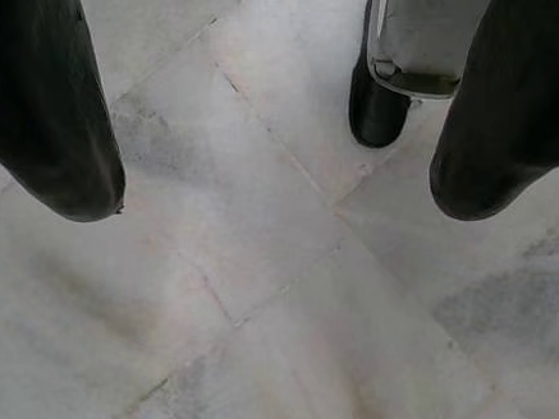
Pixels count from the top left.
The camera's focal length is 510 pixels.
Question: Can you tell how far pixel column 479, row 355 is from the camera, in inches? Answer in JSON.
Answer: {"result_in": 24.3}

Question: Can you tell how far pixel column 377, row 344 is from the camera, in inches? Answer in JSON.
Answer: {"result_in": 24.5}

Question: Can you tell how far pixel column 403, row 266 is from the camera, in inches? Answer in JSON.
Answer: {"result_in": 24.5}

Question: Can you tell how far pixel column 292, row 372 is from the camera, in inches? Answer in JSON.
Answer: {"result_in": 24.6}

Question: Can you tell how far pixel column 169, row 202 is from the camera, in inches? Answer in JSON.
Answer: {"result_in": 25.0}

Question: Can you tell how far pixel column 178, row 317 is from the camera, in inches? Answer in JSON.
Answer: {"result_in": 24.8}

